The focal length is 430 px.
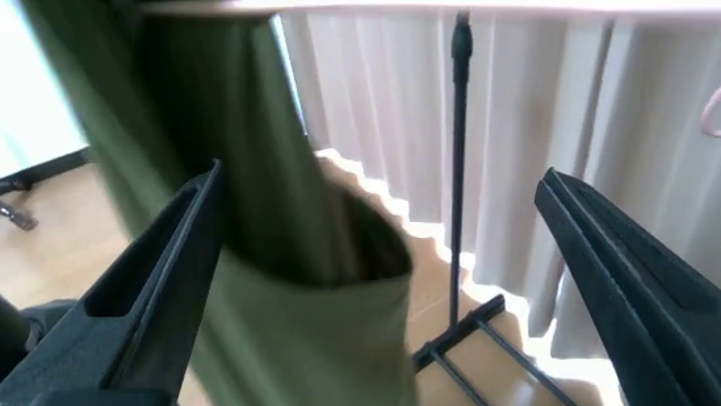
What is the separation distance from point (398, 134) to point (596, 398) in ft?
2.575

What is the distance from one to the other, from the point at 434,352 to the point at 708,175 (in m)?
0.762

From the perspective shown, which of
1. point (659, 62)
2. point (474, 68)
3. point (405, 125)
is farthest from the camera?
point (405, 125)

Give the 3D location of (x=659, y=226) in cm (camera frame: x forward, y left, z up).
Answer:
(72.0, -50.0, -4.0)

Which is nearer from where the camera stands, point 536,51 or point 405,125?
point 536,51

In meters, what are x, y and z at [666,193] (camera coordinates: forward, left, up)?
(0.681, -0.484, 0.015)

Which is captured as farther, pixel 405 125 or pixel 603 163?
pixel 405 125

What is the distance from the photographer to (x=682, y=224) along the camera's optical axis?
2.255 feet

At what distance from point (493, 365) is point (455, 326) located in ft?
0.457

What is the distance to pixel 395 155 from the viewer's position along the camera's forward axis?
3.970 ft

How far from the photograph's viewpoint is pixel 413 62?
0.954 metres

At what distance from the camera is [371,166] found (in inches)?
53.55

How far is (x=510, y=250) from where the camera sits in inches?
40.87

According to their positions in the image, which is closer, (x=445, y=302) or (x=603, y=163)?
(x=603, y=163)

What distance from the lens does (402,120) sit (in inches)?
43.57

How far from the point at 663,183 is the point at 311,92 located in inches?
40.95

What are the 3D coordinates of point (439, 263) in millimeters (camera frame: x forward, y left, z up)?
(1361, -247, -191)

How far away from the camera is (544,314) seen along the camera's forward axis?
1040mm

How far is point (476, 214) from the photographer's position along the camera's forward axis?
1.067m

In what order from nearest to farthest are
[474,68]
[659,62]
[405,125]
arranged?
[659,62], [474,68], [405,125]

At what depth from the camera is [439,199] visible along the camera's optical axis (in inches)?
45.69

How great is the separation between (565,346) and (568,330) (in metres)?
0.056

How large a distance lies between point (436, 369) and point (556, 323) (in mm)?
324
